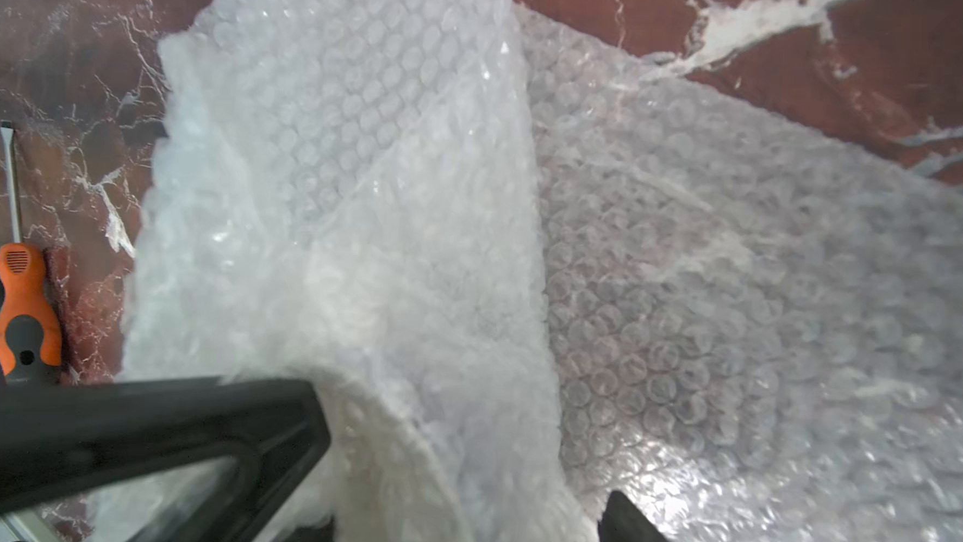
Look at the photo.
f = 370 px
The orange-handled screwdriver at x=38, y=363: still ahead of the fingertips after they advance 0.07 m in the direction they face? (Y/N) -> Y
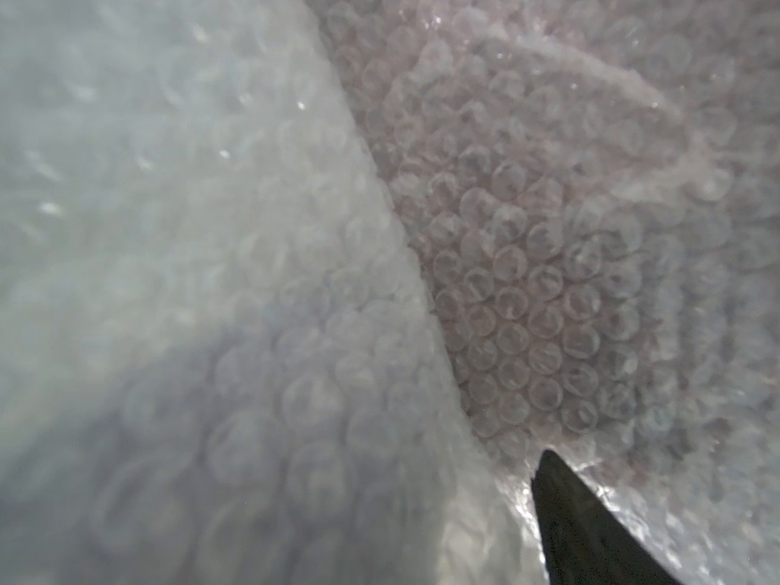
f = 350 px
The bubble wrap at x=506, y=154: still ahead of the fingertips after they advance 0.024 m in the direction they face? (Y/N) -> Y
